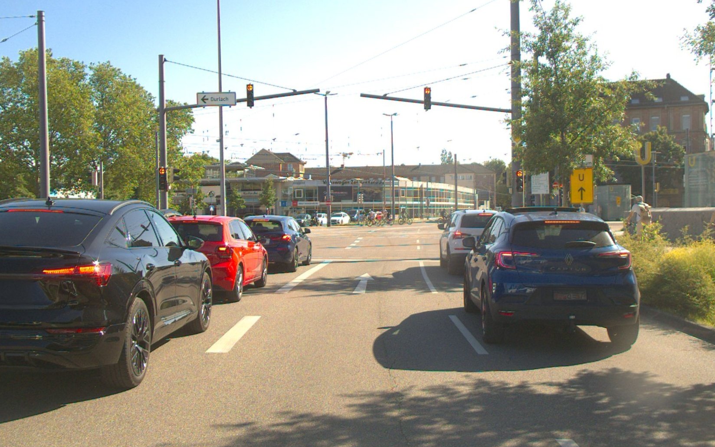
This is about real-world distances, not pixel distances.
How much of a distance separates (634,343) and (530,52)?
12.5 meters

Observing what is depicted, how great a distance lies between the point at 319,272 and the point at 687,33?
37.5 ft

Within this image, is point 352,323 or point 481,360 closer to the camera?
point 481,360

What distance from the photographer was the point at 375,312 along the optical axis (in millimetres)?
11009

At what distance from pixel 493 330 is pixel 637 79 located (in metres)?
12.5

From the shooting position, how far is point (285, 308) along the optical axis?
11.2 metres

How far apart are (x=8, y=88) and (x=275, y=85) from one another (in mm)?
62001

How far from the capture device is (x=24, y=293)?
17.4 ft

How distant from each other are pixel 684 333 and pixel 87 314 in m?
7.42

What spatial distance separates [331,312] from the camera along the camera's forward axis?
35.7ft

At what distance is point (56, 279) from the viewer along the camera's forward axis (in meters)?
5.34

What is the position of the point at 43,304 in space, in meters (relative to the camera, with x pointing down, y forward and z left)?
(0.59, 5.35, 2.41)

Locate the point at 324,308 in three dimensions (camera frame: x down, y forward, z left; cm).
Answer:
(131, 1133, 54)

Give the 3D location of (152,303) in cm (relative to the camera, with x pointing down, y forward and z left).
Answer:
(71, 656, 193)

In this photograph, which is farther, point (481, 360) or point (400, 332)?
point (400, 332)

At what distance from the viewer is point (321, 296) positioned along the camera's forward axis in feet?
42.8

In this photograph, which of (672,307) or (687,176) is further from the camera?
(687,176)

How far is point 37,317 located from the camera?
522 cm

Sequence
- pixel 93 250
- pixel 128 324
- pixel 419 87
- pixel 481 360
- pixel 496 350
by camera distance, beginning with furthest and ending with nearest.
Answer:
pixel 419 87 > pixel 496 350 > pixel 481 360 > pixel 128 324 > pixel 93 250

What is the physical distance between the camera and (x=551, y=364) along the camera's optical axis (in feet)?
24.0

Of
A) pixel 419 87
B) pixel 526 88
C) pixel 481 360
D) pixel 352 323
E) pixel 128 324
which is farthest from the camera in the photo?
pixel 419 87

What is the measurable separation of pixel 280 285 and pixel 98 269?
9477 millimetres

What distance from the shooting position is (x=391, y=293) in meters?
13.6
